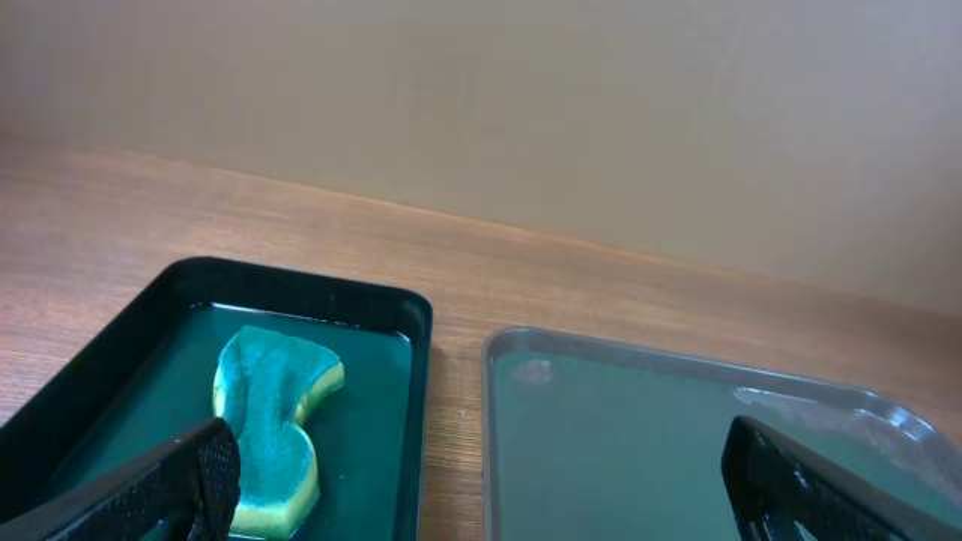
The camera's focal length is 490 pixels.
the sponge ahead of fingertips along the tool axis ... 15.5 cm
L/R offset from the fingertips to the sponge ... 11.7 cm to the left
